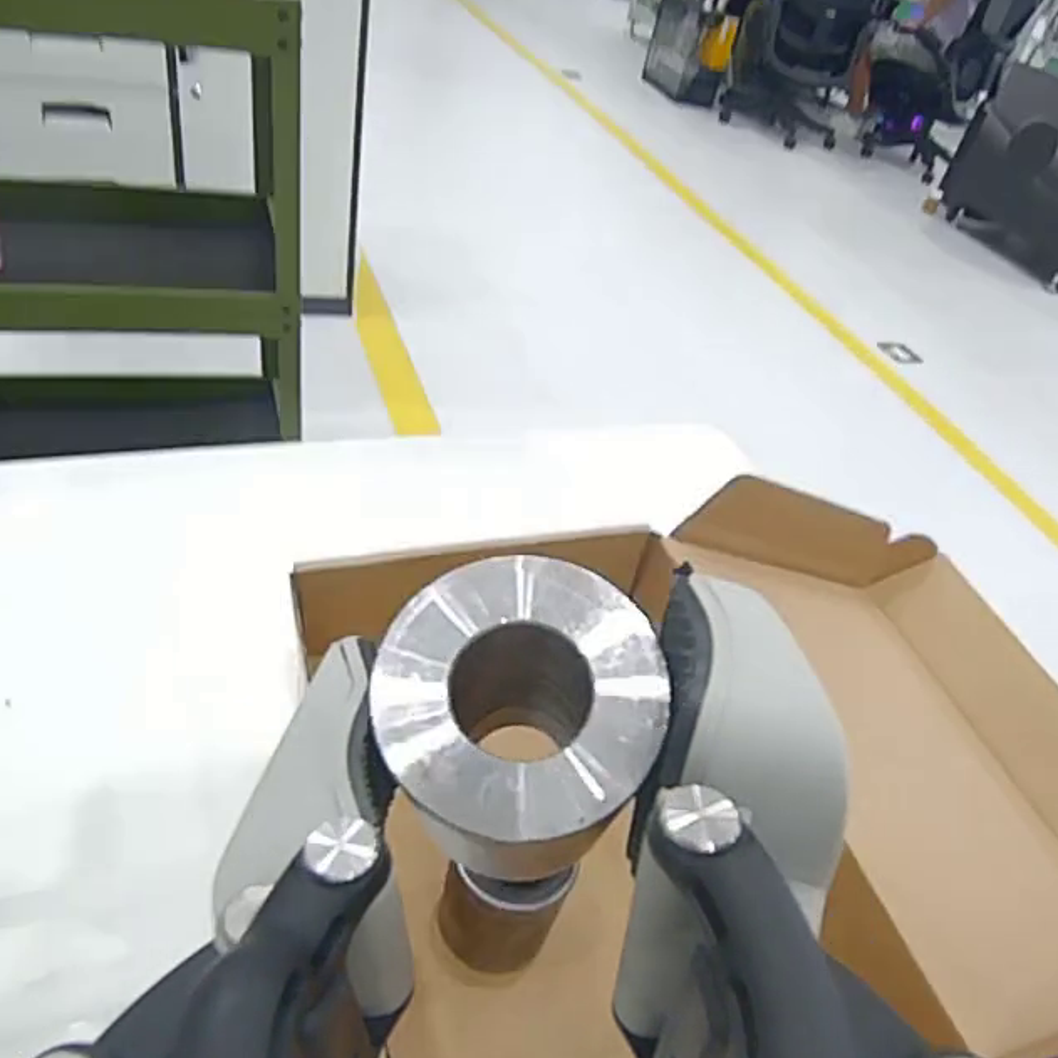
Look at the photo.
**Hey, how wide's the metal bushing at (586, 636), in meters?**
0.041

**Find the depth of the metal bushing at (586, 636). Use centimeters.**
11.4

